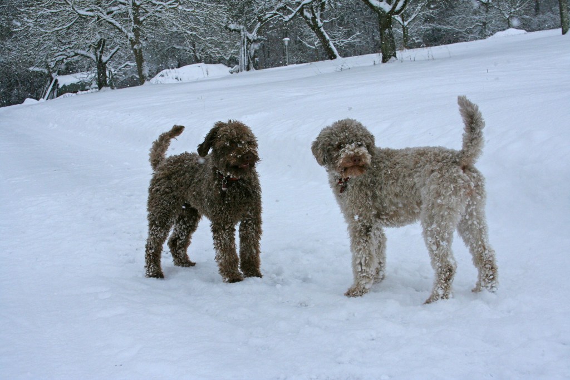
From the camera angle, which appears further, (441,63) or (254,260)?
(441,63)

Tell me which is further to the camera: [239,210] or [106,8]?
[106,8]

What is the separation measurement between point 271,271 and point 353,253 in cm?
114

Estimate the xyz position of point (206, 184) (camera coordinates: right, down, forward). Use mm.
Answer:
(-860, -55, 4785)

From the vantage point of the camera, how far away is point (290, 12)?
2191 centimetres

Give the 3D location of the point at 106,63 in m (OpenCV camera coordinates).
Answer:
(-13.39, -9.45, 32.78)

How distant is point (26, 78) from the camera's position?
42219 mm

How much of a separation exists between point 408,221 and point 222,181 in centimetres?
194

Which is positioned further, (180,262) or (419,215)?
(180,262)

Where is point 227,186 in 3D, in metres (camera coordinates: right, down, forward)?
(-0.61, -0.04, 4.66)

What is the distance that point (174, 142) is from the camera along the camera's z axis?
11086 millimetres

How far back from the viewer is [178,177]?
205 inches

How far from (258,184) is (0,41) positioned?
1413 inches

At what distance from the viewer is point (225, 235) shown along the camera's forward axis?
4.70m

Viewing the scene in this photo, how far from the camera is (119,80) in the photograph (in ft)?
152

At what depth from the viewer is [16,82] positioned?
140 feet

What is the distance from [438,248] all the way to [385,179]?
78 centimetres

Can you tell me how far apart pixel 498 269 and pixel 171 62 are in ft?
156

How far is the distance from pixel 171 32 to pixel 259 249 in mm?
26743

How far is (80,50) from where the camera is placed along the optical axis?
31.5 meters

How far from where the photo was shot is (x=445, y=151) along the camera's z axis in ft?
12.4

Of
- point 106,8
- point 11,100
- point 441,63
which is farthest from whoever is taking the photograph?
point 11,100

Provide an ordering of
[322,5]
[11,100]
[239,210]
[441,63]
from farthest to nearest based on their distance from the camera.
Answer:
[11,100]
[322,5]
[441,63]
[239,210]
